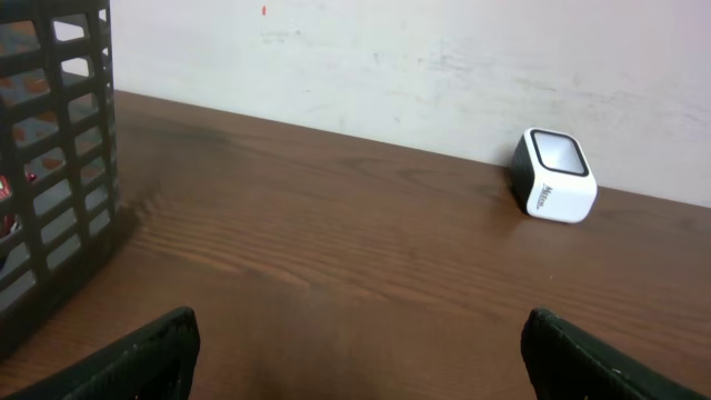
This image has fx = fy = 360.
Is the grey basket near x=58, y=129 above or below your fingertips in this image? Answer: above
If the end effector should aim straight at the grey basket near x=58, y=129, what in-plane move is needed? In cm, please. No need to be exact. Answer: 17 centimeters to the left, 2 centimeters up
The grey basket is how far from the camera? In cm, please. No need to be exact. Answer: 20 centimeters
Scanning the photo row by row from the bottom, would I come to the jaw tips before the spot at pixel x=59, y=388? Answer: no
